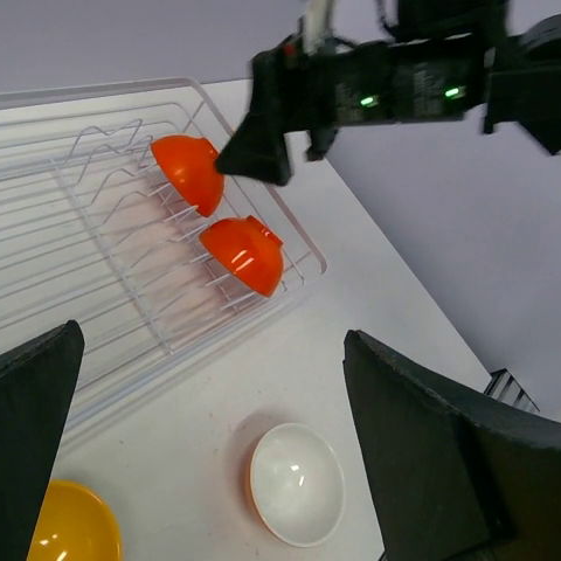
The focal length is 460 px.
[request] Rotate the picture 90 degrees clockwise: which edge, top or bottom, is the rack @ x=12, y=222 now closer to?
a: bottom
b: top
[reply] b
[request] If you stood beside the camera facing the same way as the lens, which side is the rack @ x=12, y=222 on, left or right?
a: right
b: left
[reply] b
